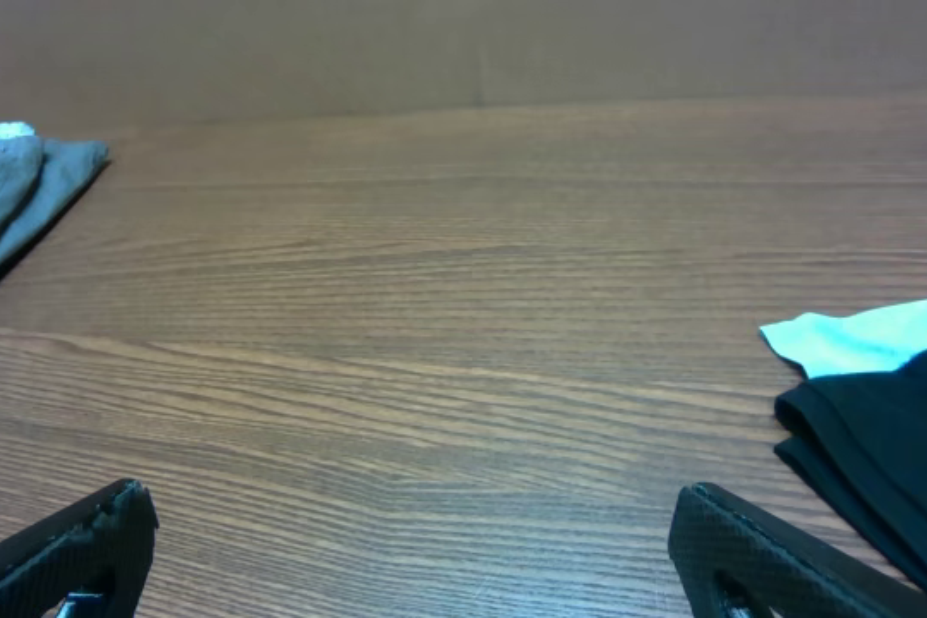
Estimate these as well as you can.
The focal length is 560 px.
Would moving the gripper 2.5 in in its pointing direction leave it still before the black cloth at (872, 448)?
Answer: Yes.
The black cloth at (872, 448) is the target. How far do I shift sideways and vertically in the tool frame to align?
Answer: 7.9 in to the right / 3.4 in down.
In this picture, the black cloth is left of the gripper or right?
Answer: right
